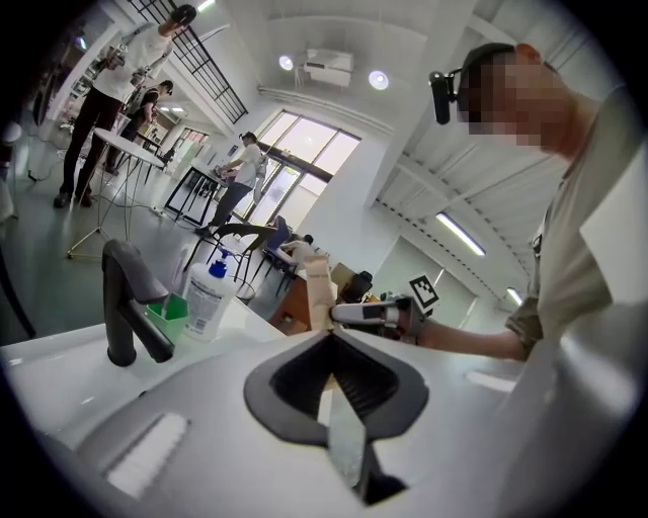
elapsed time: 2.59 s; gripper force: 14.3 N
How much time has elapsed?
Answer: The elapsed time is 2.59 s.
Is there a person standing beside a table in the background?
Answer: Yes, people are standing by tables in the background.
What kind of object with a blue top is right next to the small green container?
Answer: Bottle
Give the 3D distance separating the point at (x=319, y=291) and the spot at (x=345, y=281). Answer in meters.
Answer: 3.58 m
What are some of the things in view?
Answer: People, tables, chairs, a pump bottle, a faucet, a green container, windows and ceiling lights.
